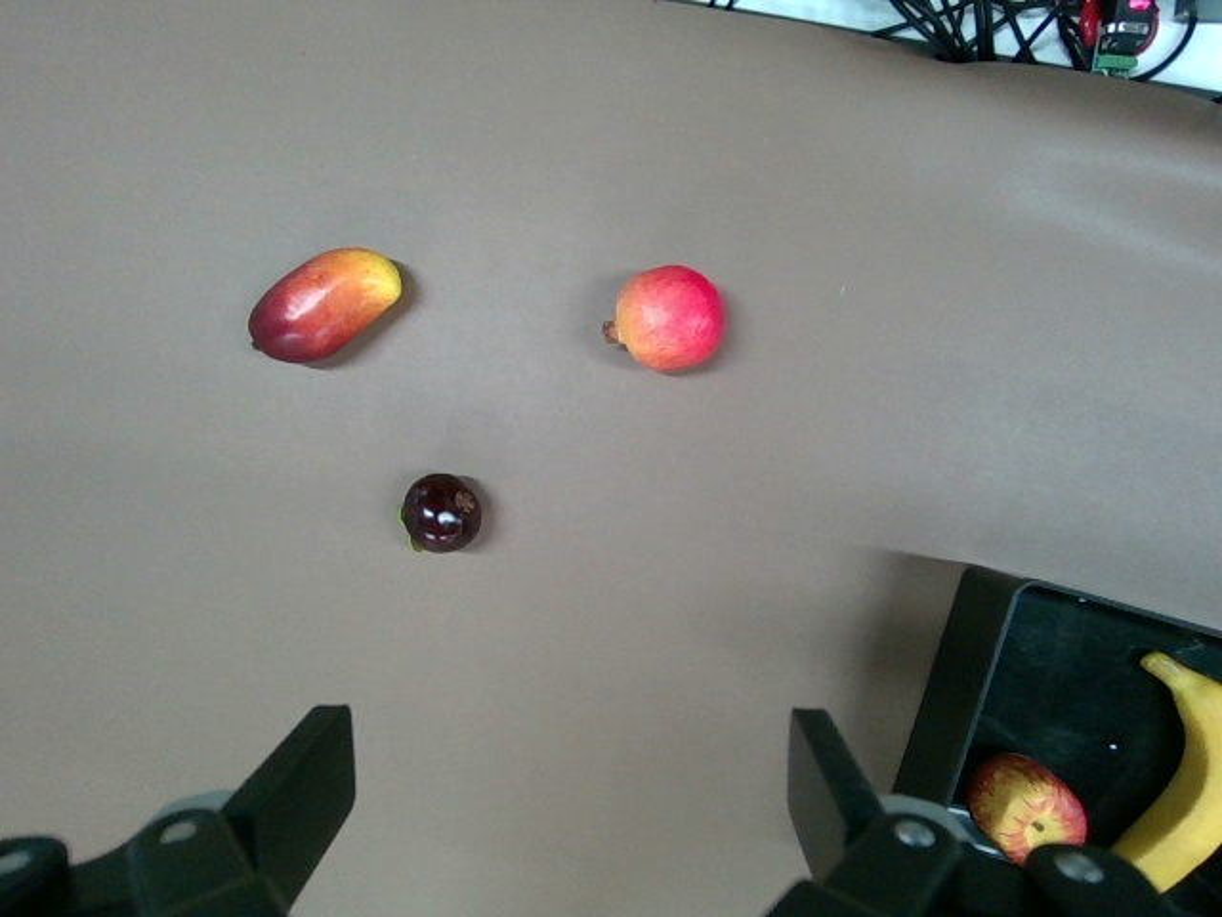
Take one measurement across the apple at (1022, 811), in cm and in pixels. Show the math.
Physical size ~ 6.5 cm
Edges: (993, 839), (1058, 778)
Size in pixels = sqrt((1058 - 993)**2 + (839 - 778)**2) = 89 px
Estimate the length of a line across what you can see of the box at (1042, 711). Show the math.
Physical size ~ 20.9 cm
Edges: (931, 677), (1181, 754)
Size in pixels = sqrt((1181 - 931)**2 + (754 - 677)**2) = 262 px
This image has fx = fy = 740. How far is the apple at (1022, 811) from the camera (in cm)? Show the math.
Distance from the camera = focal length * physical size / size in pixels = 740 * 6.5 / 89 = 54.0 cm
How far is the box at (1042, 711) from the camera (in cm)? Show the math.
Distance from the camera = focal length * physical size / size in pixels = 740 * 20.9 / 262 = 59.0 cm
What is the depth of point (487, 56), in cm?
57.5
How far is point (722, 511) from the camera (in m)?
0.584
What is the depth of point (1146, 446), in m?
0.559
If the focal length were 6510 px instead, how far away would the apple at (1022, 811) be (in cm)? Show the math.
Distance from the camera = focal length * physical size / size in pixels = 6510 * 6.5 / 89 = 475.4 cm
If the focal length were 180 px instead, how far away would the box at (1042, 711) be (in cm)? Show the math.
Distance from the camera = focal length * physical size / size in pixels = 180 * 20.9 / 262 = 14.4 cm
